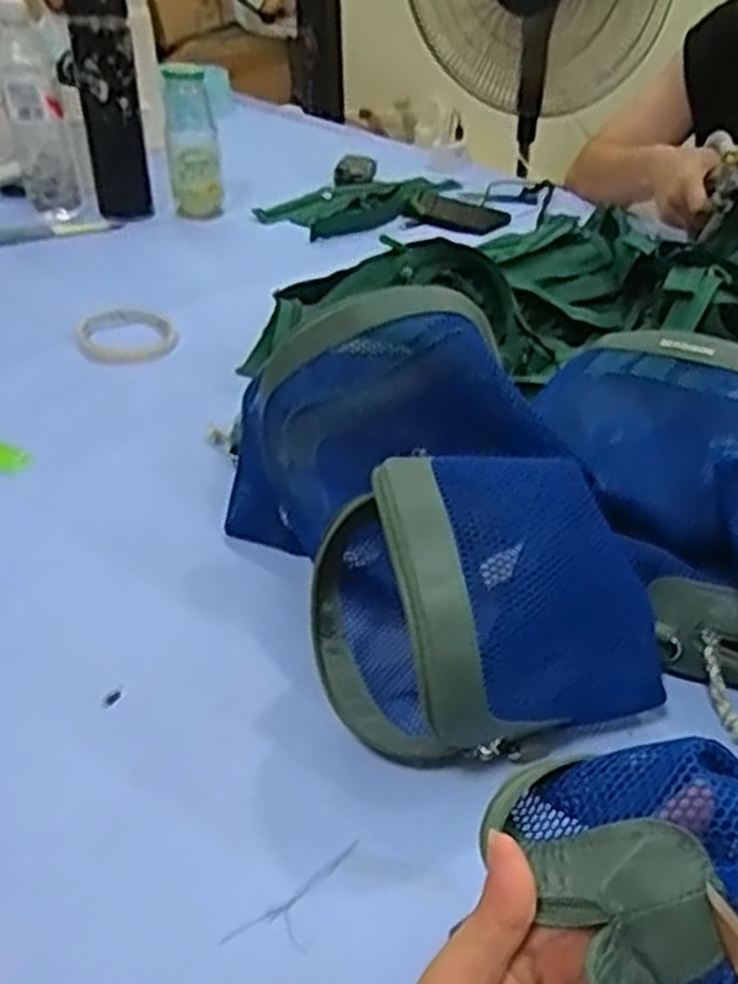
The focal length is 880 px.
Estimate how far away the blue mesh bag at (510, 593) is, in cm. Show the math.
Edge pixels: (309, 611), (652, 611)
Physical size ≈ 18.9 cm
Size in pixels = 652 - 309 = 343 px
Distance = focal length * physical size / size in pixels = 880 * 18.9 / 343 = 48.5 cm
